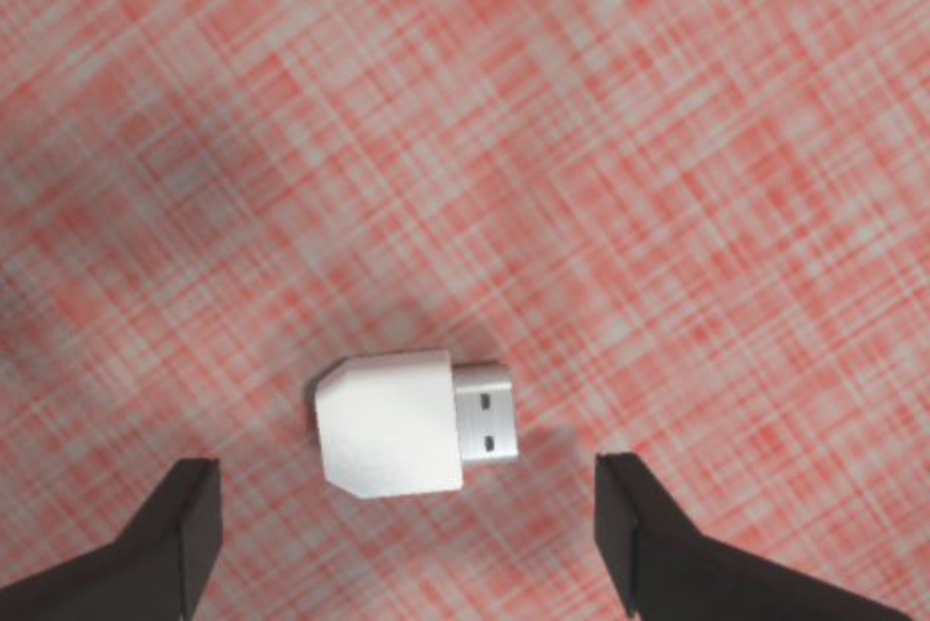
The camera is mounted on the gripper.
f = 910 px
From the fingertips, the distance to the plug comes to 13 mm.
